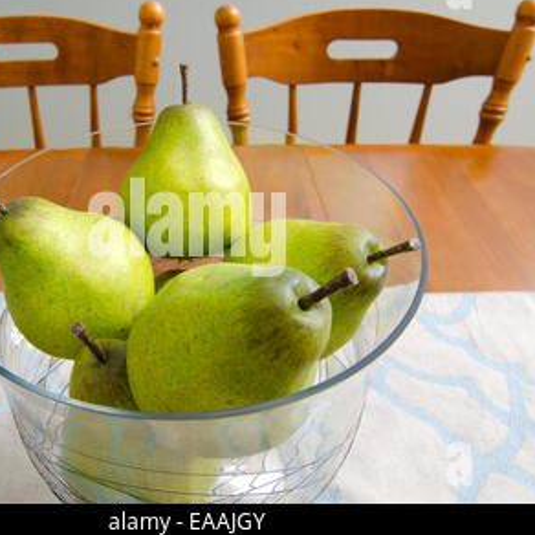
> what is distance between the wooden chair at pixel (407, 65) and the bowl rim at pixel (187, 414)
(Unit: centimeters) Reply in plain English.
Taking depth into account, the wooden chair at pixel (407, 65) and the bowl rim at pixel (187, 414) are 70.0cm apart.
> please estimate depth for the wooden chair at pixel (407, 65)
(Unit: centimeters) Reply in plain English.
The range from the camera to the wooden chair at pixel (407, 65) is 95.9cm.
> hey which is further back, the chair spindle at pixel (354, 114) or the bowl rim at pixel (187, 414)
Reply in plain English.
Of the chair spindle at pixel (354, 114) and the bowl rim at pixel (187, 414), the camera is farther from the chair spindle.
